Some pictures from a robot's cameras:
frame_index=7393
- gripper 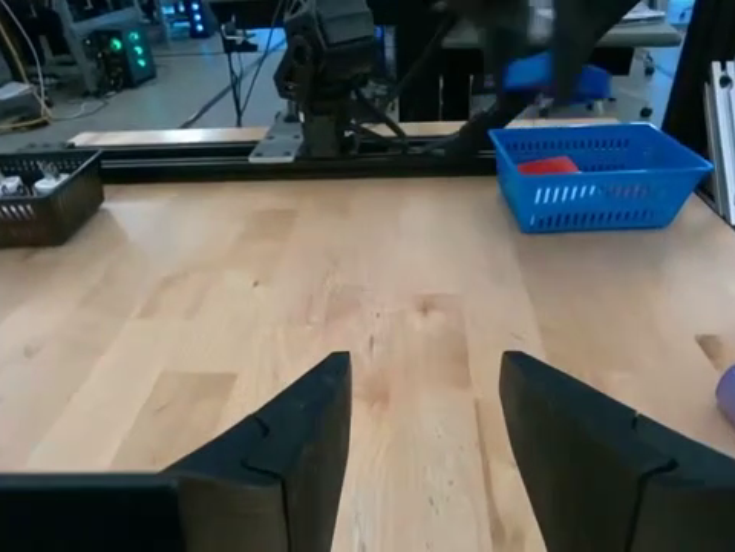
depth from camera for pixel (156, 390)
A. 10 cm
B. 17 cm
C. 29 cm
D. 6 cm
C. 29 cm
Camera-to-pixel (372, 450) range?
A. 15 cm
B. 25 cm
B. 25 cm
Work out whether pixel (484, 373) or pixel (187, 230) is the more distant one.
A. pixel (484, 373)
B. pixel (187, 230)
B. pixel (187, 230)
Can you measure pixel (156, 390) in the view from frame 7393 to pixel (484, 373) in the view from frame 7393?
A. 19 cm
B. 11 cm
A. 19 cm
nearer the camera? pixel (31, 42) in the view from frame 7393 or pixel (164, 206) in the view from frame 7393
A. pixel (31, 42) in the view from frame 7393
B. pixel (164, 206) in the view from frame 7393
B. pixel (164, 206) in the view from frame 7393
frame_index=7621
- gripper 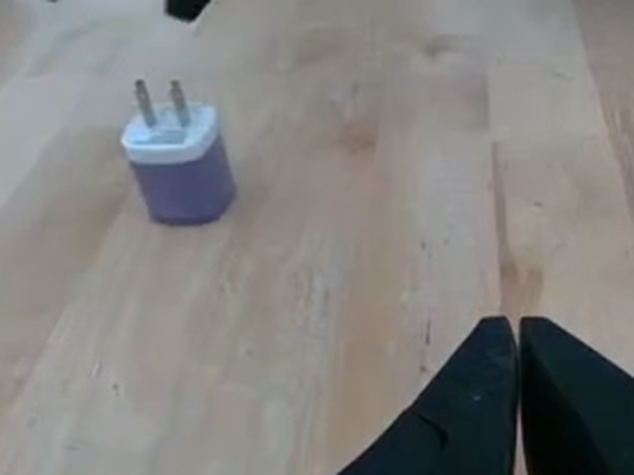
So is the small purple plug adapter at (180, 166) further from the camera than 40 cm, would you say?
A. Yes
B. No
B. No
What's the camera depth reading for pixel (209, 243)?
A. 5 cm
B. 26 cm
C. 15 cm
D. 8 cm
B. 26 cm
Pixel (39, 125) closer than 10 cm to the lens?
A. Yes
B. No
B. No
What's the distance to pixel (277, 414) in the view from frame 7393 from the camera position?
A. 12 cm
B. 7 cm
B. 7 cm
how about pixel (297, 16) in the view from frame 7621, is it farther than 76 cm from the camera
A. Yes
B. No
B. No
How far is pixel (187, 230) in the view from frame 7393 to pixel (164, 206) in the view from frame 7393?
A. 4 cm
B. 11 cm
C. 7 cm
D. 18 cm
C. 7 cm
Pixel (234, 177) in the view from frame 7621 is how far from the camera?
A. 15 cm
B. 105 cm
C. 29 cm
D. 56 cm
C. 29 cm
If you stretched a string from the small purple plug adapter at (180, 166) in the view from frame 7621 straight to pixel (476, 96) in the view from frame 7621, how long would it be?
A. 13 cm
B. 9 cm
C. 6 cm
A. 13 cm
